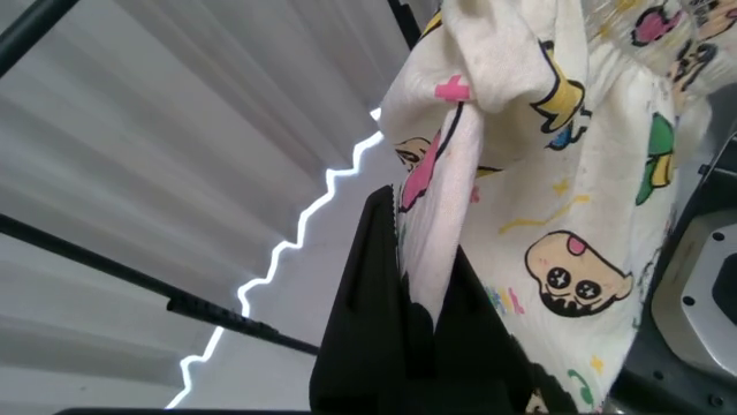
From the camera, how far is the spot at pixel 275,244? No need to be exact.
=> ~1.48 m
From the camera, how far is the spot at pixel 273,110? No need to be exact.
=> ~1.25 m
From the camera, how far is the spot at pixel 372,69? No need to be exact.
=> ~1.44 m
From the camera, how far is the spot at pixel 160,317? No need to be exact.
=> ~1.25 m
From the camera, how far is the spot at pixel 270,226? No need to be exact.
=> ~1.42 m
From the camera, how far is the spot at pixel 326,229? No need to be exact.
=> ~1.44 m
